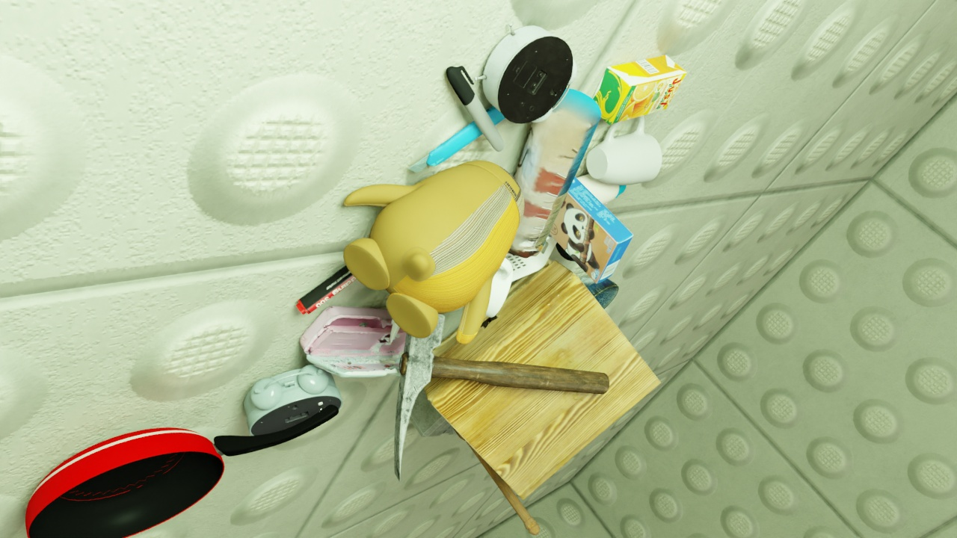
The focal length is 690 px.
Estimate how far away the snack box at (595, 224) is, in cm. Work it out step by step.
Edges: (577, 178), (597, 282)
Actual size parallel to the image plane ~ 14.2 cm
Size in the image = sqrt((597 - 577)**2 + (282 - 178)**2) = 106 px
Distance = focal length * actual size / size in the image = 690 * 14.2 / 106 = 92.4 cm
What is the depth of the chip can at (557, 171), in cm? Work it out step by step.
Edges: (582, 92), (511, 252)
Actual size parallel to the image plane ~ 21.9 cm
Size in the image = sqrt((582 - 511)**2 + (252 - 92)**2) = 175 px
Distance = focal length * actual size / size in the image = 690 * 21.9 / 175 = 86.3 cm
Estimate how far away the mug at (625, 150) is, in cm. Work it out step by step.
Edges: (586, 157), (662, 157)
Actual size parallel to the image plane ~ 10.6 cm
Size in the image = 662 - 586 = 76 px
Distance = focal length * actual size / size in the image = 690 * 10.6 / 76 = 96.2 cm
